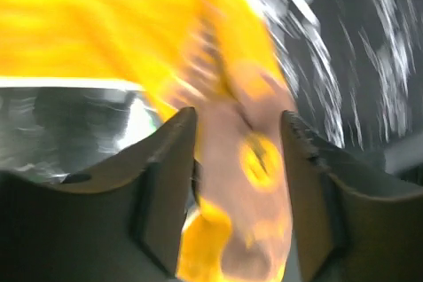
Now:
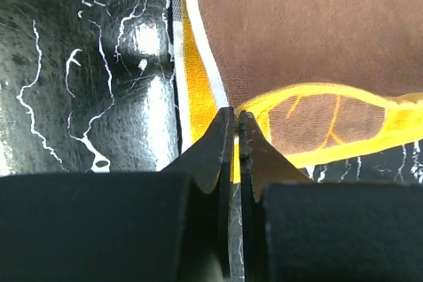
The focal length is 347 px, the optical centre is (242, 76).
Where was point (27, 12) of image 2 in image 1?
out of view
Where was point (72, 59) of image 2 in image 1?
out of view
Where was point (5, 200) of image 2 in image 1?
on the gripper
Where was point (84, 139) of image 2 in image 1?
out of view
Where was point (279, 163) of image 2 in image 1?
on the gripper
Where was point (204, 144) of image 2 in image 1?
on the gripper
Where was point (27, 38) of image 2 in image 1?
out of view
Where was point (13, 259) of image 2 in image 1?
on the gripper
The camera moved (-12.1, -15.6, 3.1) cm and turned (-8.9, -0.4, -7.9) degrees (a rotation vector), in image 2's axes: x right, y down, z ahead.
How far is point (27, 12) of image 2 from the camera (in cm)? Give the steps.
In image 1: out of view, so can't triangulate
Depth ≈ 17.9 cm
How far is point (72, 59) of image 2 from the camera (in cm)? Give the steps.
In image 1: out of view, so can't triangulate
Depth ≈ 19.2 cm
